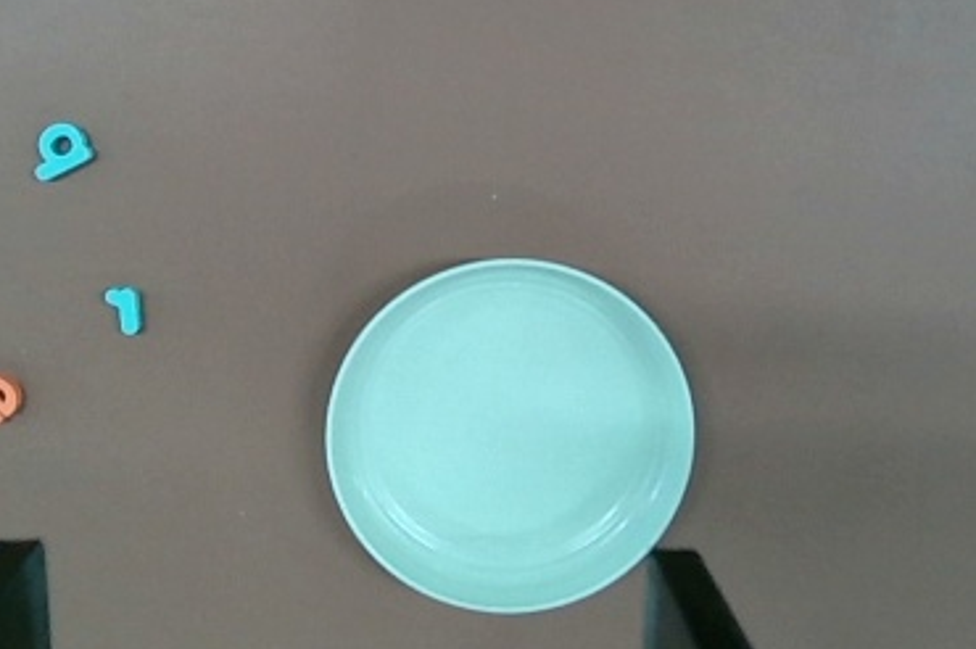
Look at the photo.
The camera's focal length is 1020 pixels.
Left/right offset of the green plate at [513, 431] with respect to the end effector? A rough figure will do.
right by 6 cm
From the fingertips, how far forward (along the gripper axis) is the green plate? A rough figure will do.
roughly 39 cm
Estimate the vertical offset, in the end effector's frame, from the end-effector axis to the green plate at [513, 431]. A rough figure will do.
down by 12 cm
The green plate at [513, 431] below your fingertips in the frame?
no
